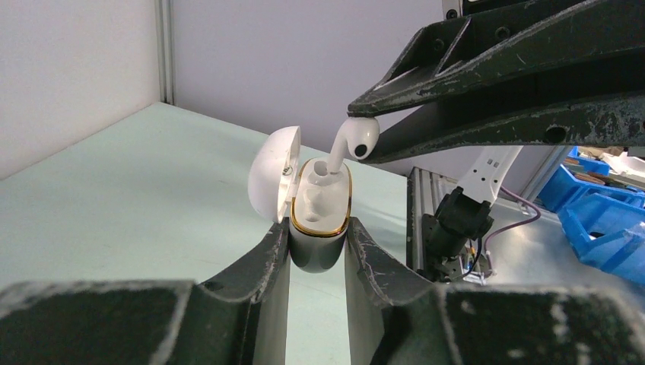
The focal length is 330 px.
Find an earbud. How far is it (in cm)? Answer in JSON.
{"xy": [359, 138], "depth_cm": 12.9}
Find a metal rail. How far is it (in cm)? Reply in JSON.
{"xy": [417, 220], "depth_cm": 70.4}
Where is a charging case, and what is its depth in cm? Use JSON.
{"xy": [320, 228], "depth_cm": 11.9}
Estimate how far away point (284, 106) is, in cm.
89.7
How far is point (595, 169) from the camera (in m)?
0.925
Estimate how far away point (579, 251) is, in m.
0.717
